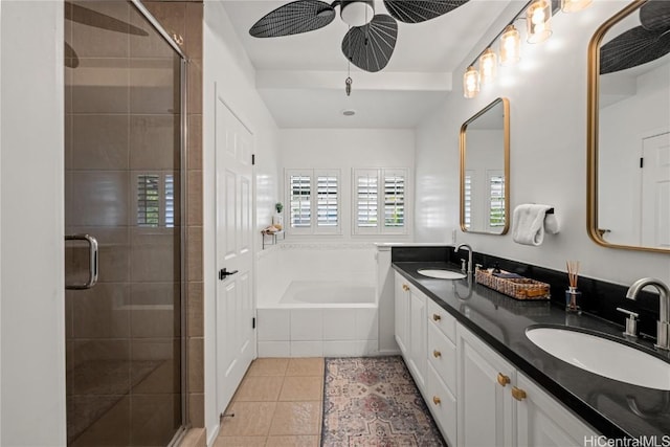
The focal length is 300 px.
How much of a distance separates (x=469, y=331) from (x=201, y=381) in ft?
4.68

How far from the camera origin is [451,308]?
4.62 ft

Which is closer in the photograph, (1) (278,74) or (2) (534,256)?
(2) (534,256)

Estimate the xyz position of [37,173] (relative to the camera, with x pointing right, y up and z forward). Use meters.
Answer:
(-0.56, 0.09, 0.57)

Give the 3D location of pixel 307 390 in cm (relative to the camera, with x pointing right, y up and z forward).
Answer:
(-20, -124, 223)

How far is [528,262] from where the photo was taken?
1754 mm

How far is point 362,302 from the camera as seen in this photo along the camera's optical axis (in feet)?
12.2

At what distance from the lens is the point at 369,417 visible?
1.94 metres

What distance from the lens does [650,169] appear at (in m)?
1.07

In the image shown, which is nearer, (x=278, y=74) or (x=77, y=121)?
(x=77, y=121)

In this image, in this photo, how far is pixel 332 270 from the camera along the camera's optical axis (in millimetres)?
4148

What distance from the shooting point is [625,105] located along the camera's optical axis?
116cm

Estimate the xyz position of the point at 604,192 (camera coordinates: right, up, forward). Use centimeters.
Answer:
(112, 13, 125)

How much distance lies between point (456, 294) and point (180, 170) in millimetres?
1635

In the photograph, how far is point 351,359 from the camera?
2.72 m

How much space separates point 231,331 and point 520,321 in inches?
69.4

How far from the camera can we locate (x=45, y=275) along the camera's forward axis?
58 cm

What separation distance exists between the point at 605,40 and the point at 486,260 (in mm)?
1397

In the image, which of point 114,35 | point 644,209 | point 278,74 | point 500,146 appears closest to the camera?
point 644,209

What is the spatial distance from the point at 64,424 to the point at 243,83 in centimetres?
235

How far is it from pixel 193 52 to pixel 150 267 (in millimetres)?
1168

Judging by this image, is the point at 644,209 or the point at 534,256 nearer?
the point at 644,209

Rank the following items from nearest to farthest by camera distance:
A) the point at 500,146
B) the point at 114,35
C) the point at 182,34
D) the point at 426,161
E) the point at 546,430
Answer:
the point at 546,430, the point at 114,35, the point at 182,34, the point at 500,146, the point at 426,161
